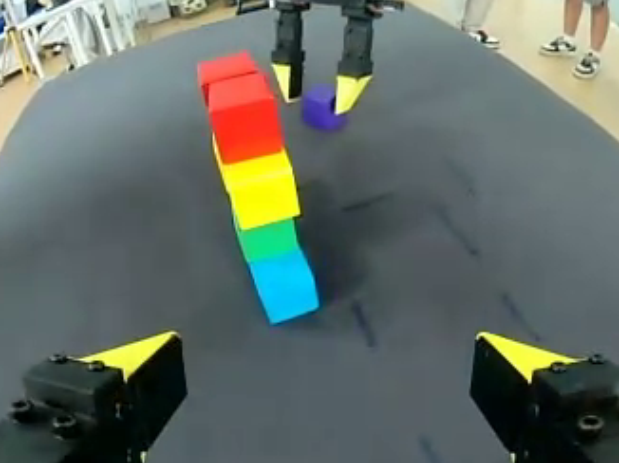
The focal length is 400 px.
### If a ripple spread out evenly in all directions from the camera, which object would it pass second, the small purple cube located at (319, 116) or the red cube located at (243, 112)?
the small purple cube

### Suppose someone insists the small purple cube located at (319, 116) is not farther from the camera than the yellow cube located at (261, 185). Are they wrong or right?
wrong

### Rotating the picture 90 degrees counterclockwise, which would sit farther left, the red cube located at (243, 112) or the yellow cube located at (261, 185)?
the red cube

